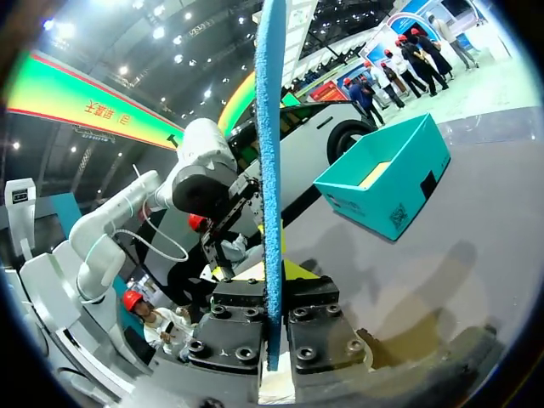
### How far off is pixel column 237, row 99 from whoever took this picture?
5.87 m

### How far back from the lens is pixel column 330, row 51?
5.98 m

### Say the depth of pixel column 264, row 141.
0.07 m

